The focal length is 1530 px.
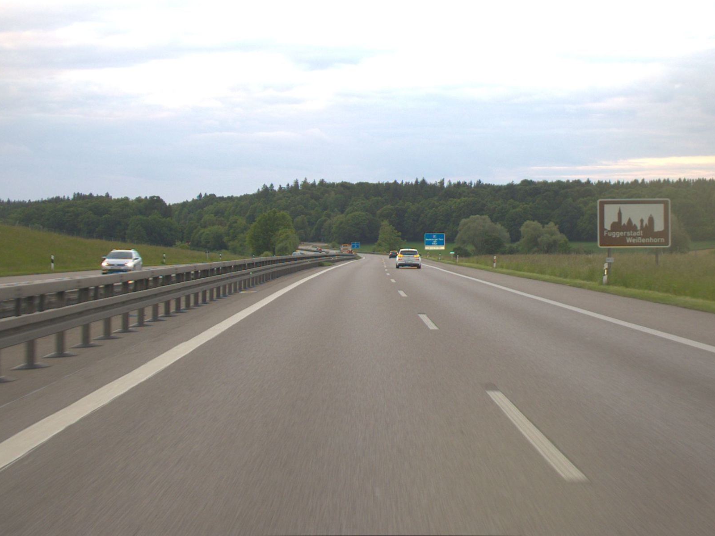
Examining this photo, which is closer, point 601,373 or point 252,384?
point 252,384

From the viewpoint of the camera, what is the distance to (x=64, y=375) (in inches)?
710

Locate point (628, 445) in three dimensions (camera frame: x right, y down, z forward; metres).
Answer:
(2.08, 1.36, 11.73)

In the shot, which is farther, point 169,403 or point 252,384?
point 252,384

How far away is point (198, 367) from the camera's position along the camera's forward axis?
18.6 metres

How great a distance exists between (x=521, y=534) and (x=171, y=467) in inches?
125

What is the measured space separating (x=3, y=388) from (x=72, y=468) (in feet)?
22.2

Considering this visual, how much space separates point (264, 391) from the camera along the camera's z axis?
51.9ft

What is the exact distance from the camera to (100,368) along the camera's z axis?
19070 mm

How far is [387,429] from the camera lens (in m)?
12.7

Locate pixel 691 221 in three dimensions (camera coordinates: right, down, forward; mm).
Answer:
(13794, -1902, 63114)

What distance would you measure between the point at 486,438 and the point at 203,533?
4.43 meters

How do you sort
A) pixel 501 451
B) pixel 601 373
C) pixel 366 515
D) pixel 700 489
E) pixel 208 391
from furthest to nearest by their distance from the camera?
pixel 601 373 → pixel 208 391 → pixel 501 451 → pixel 700 489 → pixel 366 515

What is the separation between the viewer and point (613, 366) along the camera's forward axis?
19.4 meters

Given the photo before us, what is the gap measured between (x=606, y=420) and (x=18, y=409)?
5406 millimetres

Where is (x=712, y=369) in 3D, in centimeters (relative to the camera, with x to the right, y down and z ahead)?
(450, 127, 1932)

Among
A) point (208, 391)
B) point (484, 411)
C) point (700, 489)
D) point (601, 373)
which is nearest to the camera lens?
point (700, 489)

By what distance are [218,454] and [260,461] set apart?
42 centimetres

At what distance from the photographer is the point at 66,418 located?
13.2m

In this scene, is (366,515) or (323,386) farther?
(323,386)

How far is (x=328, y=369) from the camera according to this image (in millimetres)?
18734

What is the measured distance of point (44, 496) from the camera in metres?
9.25

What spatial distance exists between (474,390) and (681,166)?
48.9 m
